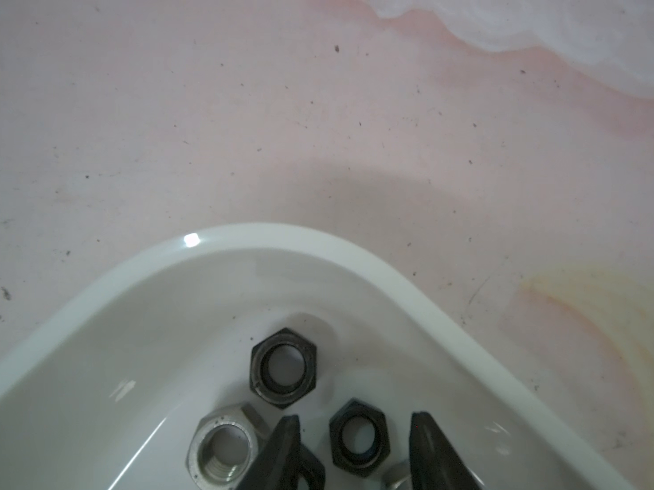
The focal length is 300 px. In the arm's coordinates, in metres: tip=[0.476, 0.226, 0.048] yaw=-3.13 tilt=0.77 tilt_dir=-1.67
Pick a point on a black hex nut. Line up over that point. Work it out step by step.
Black hex nut: pixel (360, 464)
Where the gripper would land: (349, 423)
Error right in the picture ≈ 0.005 m
Error up in the picture ≈ -0.013 m
Picture right, in the arm's axes = (cos(yaw), sin(yaw)) = (cos(-3.13), sin(-3.13)) = (-1.000, -0.012)
Picture up, in the arm's axes = (-sin(yaw), cos(yaw)) = (0.012, -1.000)
Move = error right · picture right + error up · picture up = 0.005 · (-1.000, -0.012) + (-0.013) · (0.012, -1.000) = (-0.005, 0.013) m
New position = tip + move = (0.476, 0.226) + (-0.005, 0.013) = (0.471, 0.239) m
Distance to move = √((-0.005)² + 0.013²) = 0.014 m
Already lined up (within 0.02 m)? 0.014 < 0.02, so yes
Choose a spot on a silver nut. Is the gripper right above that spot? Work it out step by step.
Silver nut: pixel (230, 436)
Where the gripper would land: (349, 423)
Error right in the picture ≈ -0.042 m
Error up in the picture ≈ -0.005 m
Picture right, in the arm's axes = (cos(yaw), sin(yaw)) = (cos(-3.13), sin(-3.13)) = (-1.000, -0.012)
Picture up, in the arm's axes = (-sin(yaw), cos(yaw)) = (0.012, -1.000)
Move = error right · picture right + error up · picture up = -0.042 · (-1.000, -0.012) + (-0.005) · (0.012, -1.000) = (0.042, 0.006) m
New position = tip + move = (0.476, 0.226) + (0.042, 0.006) = (0.518, 0.232) m
Distance to move = √(0.042² + 0.006²) = 0.042 m
Lined up (within 0.02 m)? 0.042 ≥ 0.02, so no
